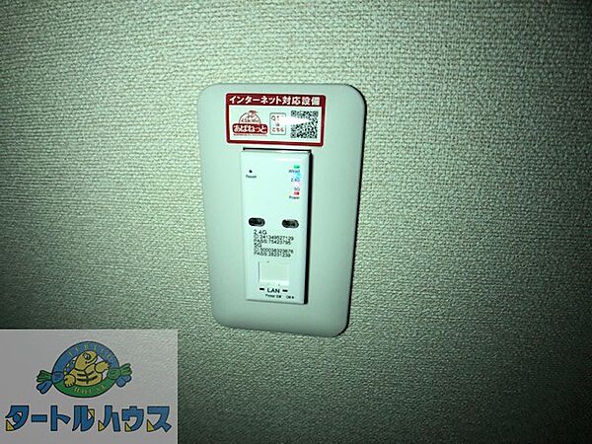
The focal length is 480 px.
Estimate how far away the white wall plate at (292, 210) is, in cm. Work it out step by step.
Endpoints: (281, 84), (281, 332)
Real span ~ 10.9 cm
Span in the image = 332 - 84 = 248 px
Depth = focal length * real span / span in the image = 480 * 10.9 / 248 = 21.1 cm
